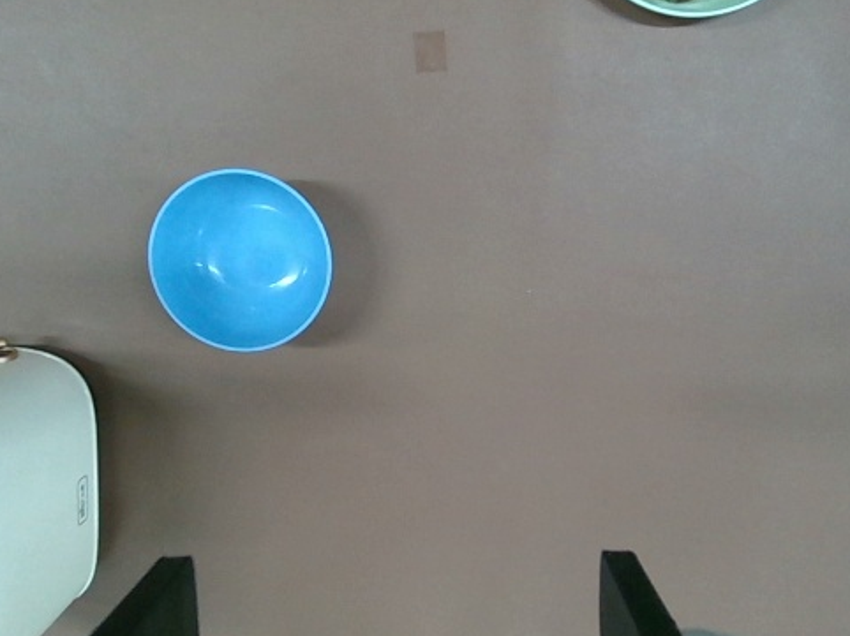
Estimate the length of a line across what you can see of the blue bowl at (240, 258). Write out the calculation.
Real span ≈ 13.4 cm
Edge pixels: (239, 170), (239, 351)
Apparent span = 351 - 170 = 181 px
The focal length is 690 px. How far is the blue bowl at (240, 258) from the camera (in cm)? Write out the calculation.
Depth = focal length * real span / apparent span = 690 * 13.4 / 181 = 51.1 cm
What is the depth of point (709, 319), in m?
0.560
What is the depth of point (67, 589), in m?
0.552
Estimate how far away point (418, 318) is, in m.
0.563
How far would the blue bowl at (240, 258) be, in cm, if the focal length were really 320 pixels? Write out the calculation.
Depth = focal length * real span / apparent span = 320 * 13.4 / 181 = 23.7 cm
